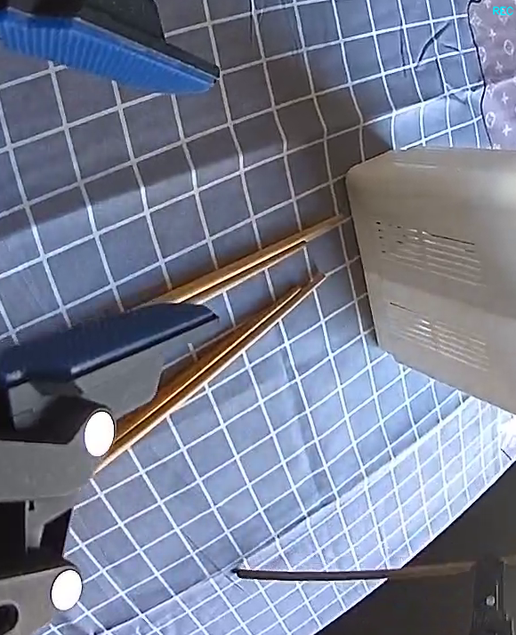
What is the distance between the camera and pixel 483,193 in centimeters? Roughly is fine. approx. 23 centimetres
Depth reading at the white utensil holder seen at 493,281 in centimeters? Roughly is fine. approx. 24 centimetres
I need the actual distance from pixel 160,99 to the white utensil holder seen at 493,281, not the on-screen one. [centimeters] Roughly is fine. approx. 18 centimetres
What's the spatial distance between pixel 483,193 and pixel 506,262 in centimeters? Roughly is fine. approx. 3 centimetres
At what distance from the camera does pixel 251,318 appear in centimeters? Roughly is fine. approx. 31 centimetres
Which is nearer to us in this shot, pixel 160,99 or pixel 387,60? pixel 160,99
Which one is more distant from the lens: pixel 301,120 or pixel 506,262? pixel 301,120
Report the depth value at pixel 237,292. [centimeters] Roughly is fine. approx. 30 centimetres
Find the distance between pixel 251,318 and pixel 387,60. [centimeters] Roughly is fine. approx. 18 centimetres
